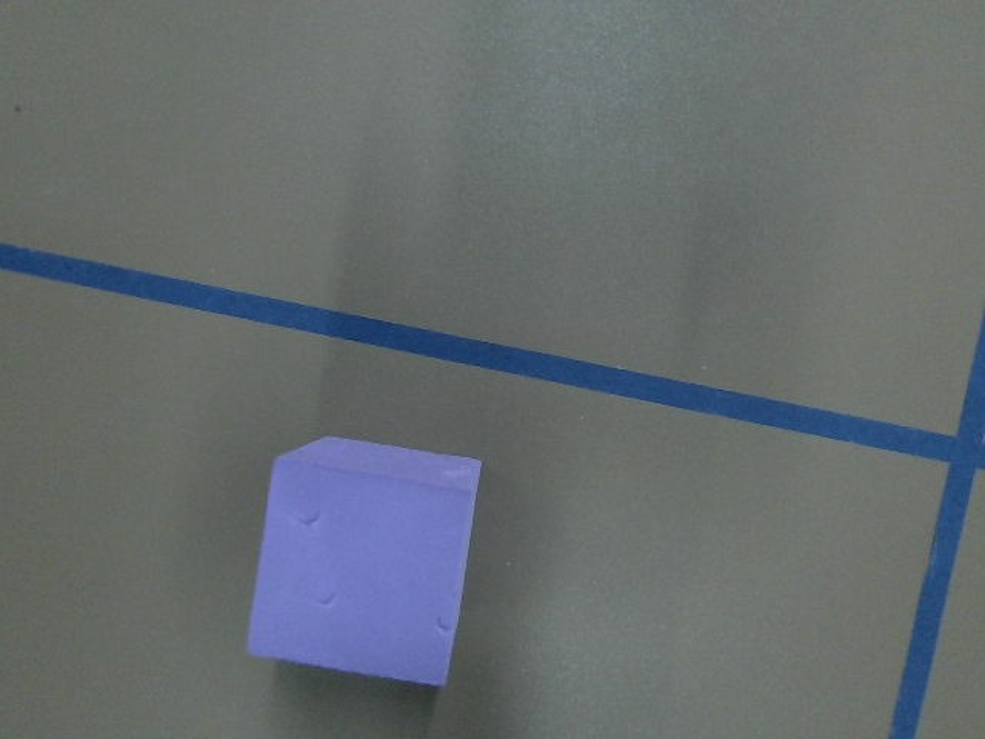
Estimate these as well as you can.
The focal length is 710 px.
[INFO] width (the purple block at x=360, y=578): 6 cm
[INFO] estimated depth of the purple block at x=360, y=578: 21 cm
